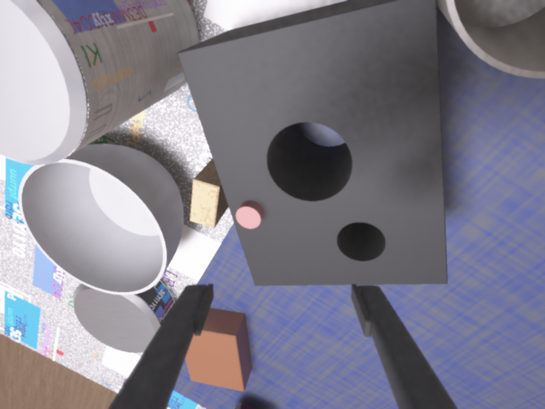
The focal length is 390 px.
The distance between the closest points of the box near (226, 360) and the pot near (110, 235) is 6.2 cm.
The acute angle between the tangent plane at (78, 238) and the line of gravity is 13 degrees.
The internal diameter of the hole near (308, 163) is 3.9 cm.
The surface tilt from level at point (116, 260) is 76 degrees.
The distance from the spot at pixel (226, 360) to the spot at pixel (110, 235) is 14.4 cm.
